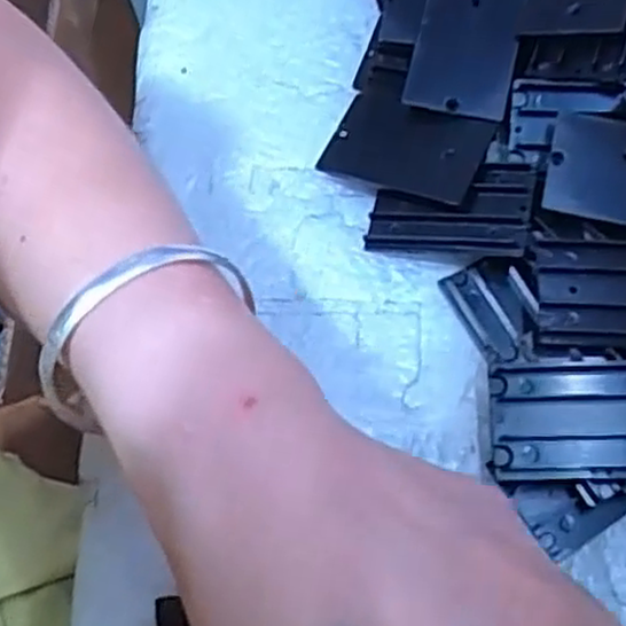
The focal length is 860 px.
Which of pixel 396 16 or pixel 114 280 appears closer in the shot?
pixel 114 280

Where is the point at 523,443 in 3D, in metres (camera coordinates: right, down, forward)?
(0.063, 0.039, 0.255)

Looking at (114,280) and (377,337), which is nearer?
(114,280)

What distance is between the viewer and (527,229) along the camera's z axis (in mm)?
280

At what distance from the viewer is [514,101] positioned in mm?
296

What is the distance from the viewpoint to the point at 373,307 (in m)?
0.291

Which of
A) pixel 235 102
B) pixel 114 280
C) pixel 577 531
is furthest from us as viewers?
pixel 235 102

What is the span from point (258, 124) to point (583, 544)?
181 millimetres

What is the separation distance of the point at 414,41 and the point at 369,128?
0.117 feet

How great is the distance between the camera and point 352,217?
30.2 cm

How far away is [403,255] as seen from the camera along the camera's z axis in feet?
0.966

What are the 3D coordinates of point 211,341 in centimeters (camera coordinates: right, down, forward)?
(-2.2, 0.6, 19.2)

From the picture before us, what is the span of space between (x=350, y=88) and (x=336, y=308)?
89 mm

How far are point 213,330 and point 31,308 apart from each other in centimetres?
5.2

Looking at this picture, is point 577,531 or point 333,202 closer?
point 577,531

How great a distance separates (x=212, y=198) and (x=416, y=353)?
9.1cm

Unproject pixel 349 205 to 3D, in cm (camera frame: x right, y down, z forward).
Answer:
(1.3, -3.8, 30.4)

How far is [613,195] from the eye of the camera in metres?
0.276

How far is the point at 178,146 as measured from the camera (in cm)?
31.3

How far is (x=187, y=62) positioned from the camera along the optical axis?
0.329 metres

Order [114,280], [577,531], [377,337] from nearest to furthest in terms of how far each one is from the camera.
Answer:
[114,280] → [577,531] → [377,337]

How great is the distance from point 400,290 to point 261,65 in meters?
0.105

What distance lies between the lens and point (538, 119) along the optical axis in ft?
0.963
